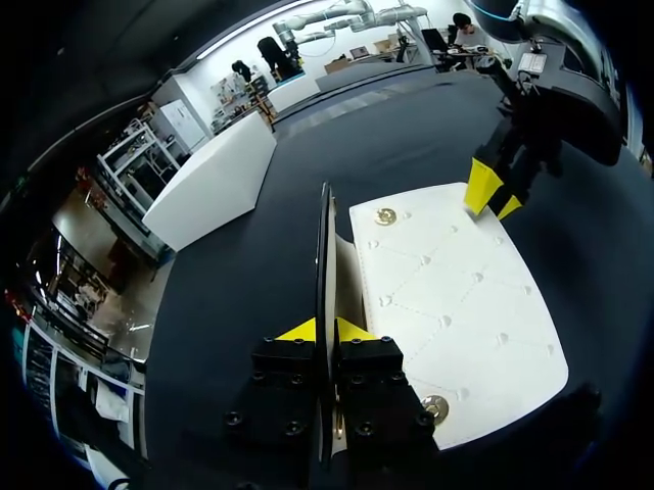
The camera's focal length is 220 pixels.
Comparing point (x=347, y=69) with point (x=454, y=144), the nearer to the camera is point (x=454, y=144).
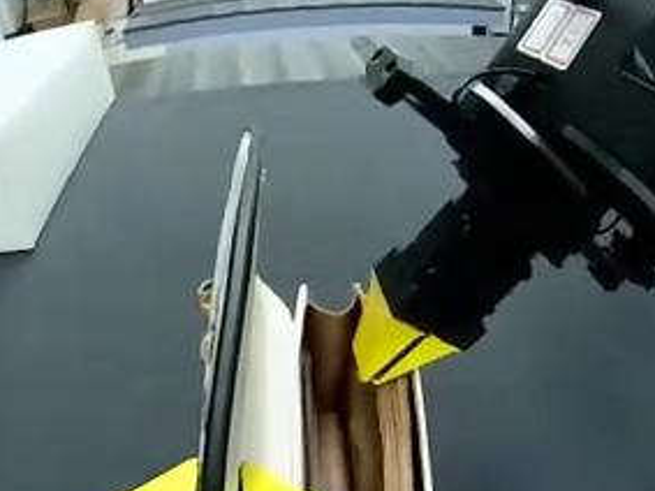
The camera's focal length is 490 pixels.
Comparing point (x=10, y=422) with point (x=334, y=248), the nearer to the camera is point (x=10, y=422).
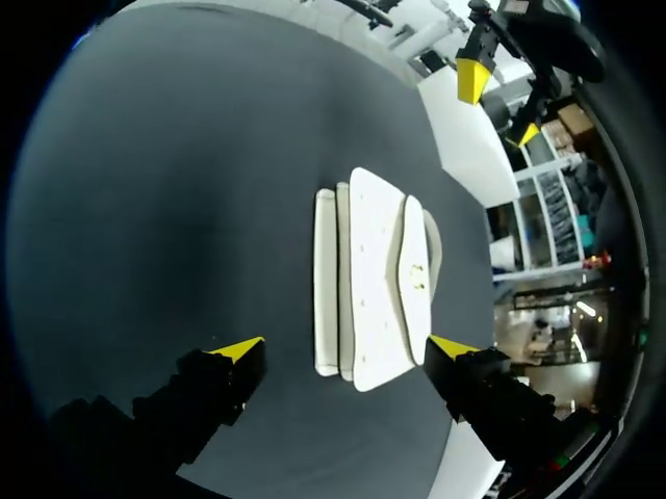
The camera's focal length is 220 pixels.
Comparing point (x=307, y=303) with point (x=173, y=218), the nearer to the camera is point (x=173, y=218).
